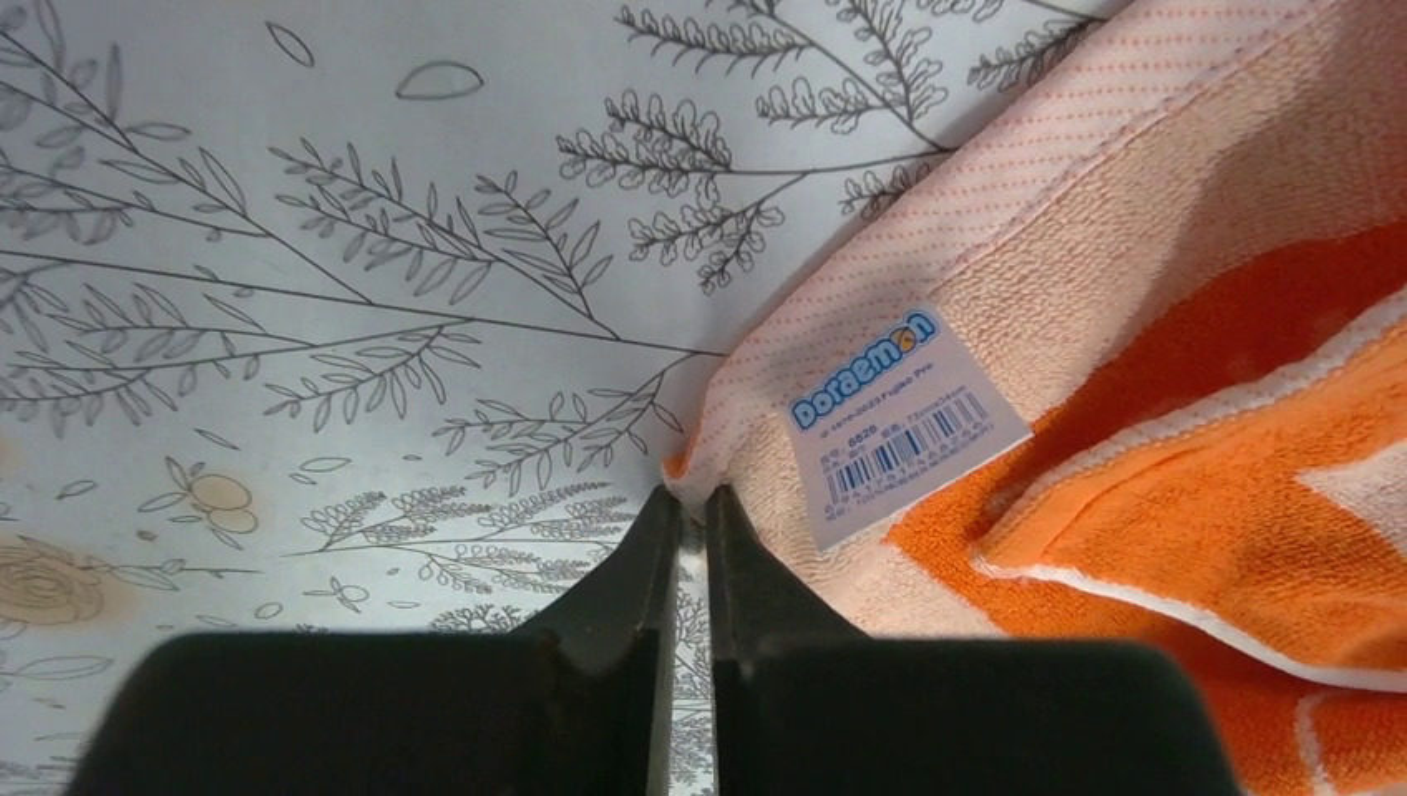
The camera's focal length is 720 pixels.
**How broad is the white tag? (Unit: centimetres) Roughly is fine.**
3

